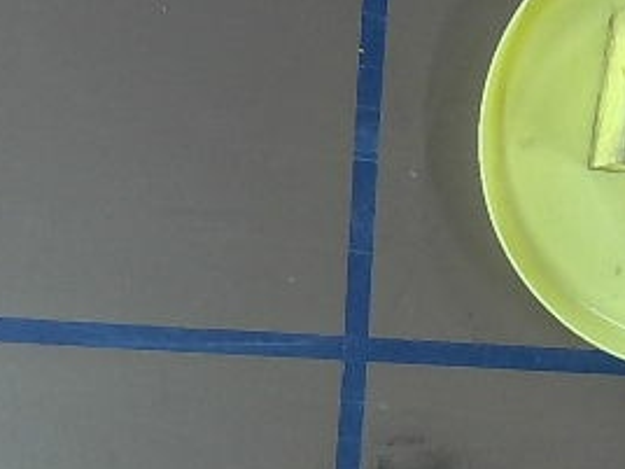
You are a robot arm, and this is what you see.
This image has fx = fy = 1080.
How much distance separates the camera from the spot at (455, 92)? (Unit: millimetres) Approximately 438 millimetres
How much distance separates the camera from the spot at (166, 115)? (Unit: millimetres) Approximately 441 millimetres
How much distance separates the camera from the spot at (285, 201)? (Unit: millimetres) Approximately 440 millimetres
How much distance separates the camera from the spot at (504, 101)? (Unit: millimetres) Approximately 431 millimetres
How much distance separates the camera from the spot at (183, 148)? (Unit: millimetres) Approximately 441 millimetres
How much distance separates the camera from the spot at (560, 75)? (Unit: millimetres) Approximately 434 millimetres
